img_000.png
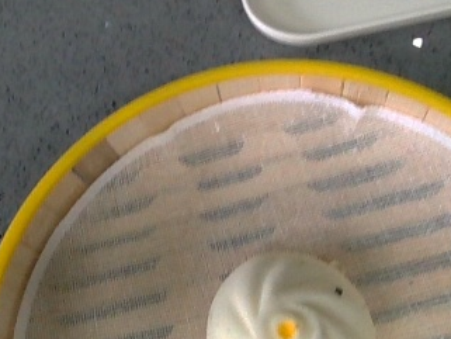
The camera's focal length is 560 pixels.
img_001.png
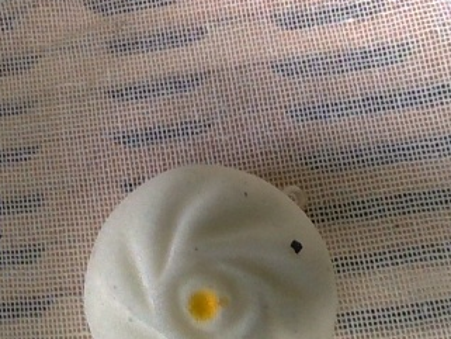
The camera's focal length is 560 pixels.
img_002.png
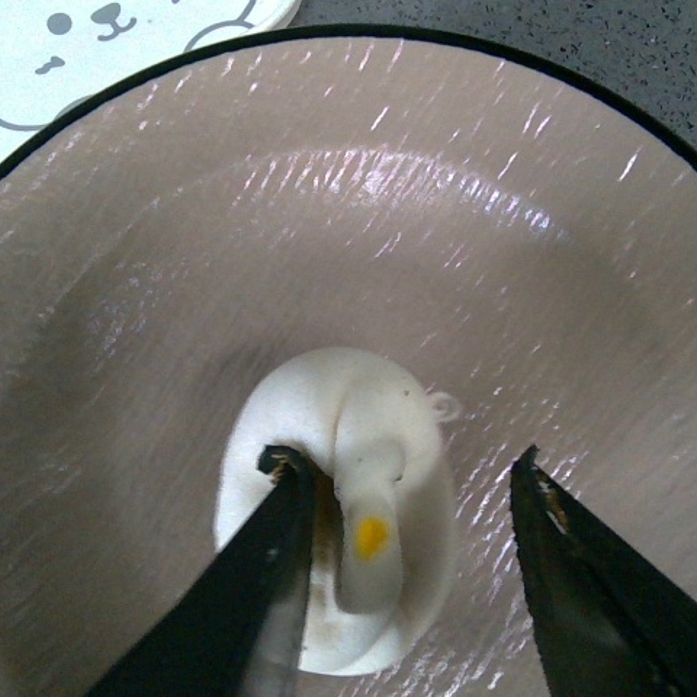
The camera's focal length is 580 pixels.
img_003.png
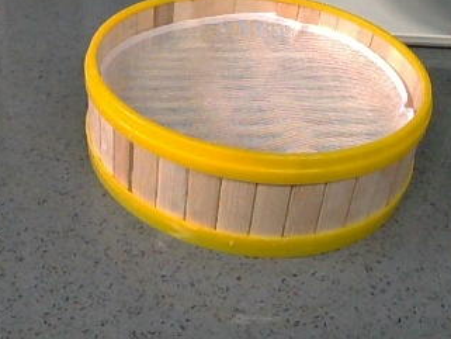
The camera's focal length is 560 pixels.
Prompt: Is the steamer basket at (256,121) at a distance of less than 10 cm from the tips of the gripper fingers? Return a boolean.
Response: False

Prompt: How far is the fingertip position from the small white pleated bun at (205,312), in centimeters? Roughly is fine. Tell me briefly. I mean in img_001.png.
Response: Approximately 2 cm.

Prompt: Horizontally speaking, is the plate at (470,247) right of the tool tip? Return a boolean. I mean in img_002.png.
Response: True

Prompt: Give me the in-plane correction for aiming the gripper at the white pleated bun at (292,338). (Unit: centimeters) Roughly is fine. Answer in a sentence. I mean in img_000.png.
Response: Move the gripper 3 cm right and 9 cm down.

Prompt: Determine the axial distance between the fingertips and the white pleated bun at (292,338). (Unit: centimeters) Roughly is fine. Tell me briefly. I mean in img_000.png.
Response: About 4 cm, forward only.

